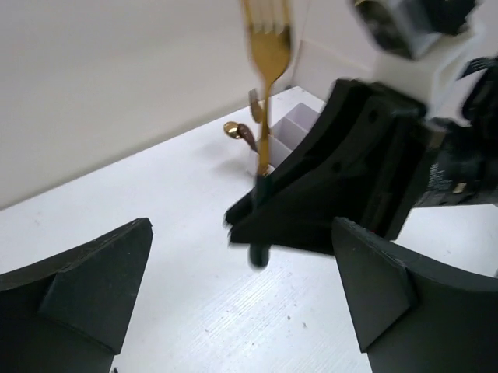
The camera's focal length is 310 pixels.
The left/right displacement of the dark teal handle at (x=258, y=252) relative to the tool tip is 11 mm right.
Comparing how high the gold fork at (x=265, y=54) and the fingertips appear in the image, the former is higher.
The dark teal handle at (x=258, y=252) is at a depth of 215 mm.
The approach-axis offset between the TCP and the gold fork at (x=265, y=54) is 77 mm.
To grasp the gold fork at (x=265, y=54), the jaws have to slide right.
